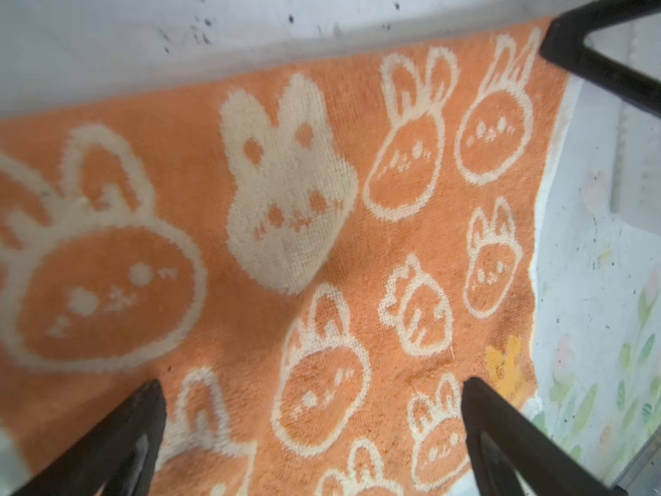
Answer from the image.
Q: State the lateral offset of the orange towel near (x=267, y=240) with respect to the gripper tips. Give it in mm.
A: Left: 16 mm.
Q: Would the hand remain short of the orange towel following a 26 mm forward move along its axis?
[1] No
[2] Yes
A: [2]
Q: Does pointing the jaws straight at the orange towel require an upward or a downward shift in the gripper camera image?
[1] down
[2] up
A: [2]
